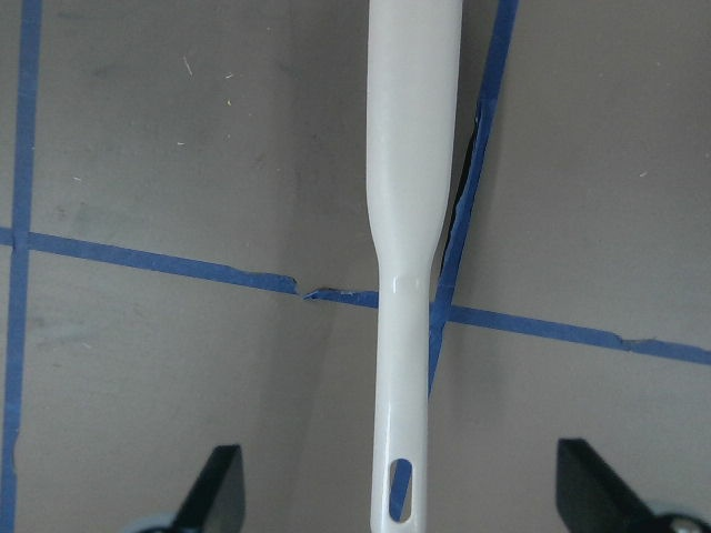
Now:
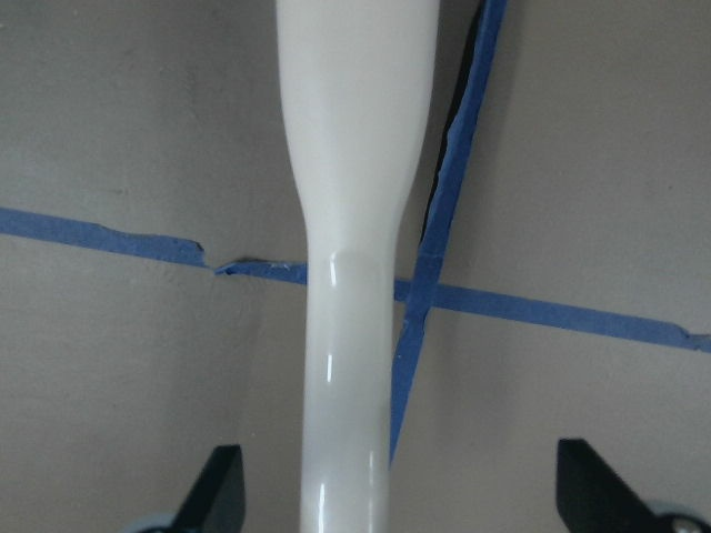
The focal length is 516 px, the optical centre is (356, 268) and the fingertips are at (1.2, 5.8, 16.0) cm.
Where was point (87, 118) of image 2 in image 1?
[229, 199]
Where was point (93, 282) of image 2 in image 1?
[221, 306]
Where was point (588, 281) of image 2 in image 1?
[551, 303]
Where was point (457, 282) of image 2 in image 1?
[463, 304]
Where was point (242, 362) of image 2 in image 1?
[317, 362]
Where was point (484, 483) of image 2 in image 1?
[486, 452]
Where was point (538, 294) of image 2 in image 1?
[518, 312]
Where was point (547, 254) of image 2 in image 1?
[523, 285]
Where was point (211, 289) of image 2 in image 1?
[300, 309]
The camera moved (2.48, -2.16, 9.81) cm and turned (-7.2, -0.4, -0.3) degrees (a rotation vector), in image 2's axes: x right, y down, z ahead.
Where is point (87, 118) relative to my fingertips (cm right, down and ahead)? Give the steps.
Same point in image 1: (229, 199)
Lens distortion: small
Without the rotation = (229, 199) rotated by (7.2, 0.4, 0.3) degrees = (230, 131)
Disparity in x = 230 - 87 = 143 px
Pixels from centre = 230 - 356 = -126 px
Depth = (focal length * move right - pixels from centre * move ahead) / disparity = (516 * 2.48 - (-126) * 9.81) / 143 = (1279.68 - (-1236.06)) / 143 = 2515.74 / 143 = 17.6 cm
Right of the camera = (x - centre x) * depth / focal length = (87 - 356) * 17.6 / 516 = -9.2 cm
Down from the camera = (y - centre y) * depth / focal length = (118 - 268) * 17.6 / 516 = -5.1 cm
Offset = (right, down, depth) - fingertips = (-9.2, -5.1, 17.6) - (1.2, 5.8, 16.0) = (-10.4, -10.9, 1.6) cm
Would closing now pinch that exact spot? no
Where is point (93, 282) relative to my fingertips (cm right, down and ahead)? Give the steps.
Same point in image 1: (221, 306)
Lens distortion: small
Without the rotation = (221, 306) rotated by (7.2, 0.4, 0.3) degrees = (225, 240)
Disparity in x = 225 - 93 = 132 px
Pixels from centre = 225 - 356 = -131 px
Depth = (focal length * move right - pixels from centre * move ahead) / disparity = (516 * 2.48 - (-131) * 9.81) / 132 = (1279.68 - (-1285.11)) / 132 = 2564.79 / 132 = 19.4 cm
Right of the camera = (x - centre x) * depth / focal length = (93 - 356) * 19.4 / 516 = -9.9 cm
Down from the camera = (y - centre y) * depth / focal length = (282 - 268) * 19.4 / 516 = 0.5 cm
Offset = (right, down, depth) - fingertips = (-9.9, 0.5, 19.4) - (1.2, 5.8, 16.0) = (-11.1, -5.3, 3.4) cm
Would closing now pinch that exact spot? no
